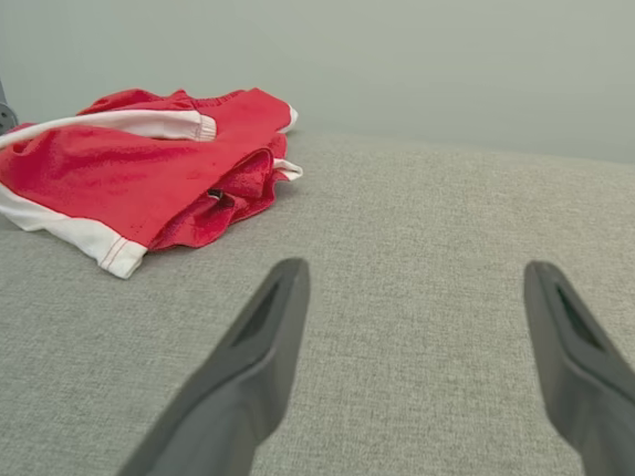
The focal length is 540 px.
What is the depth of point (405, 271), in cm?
30.5
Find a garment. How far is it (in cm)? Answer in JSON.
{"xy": [131, 176], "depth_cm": 33.7}
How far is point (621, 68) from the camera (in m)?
0.718
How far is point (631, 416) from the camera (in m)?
0.071
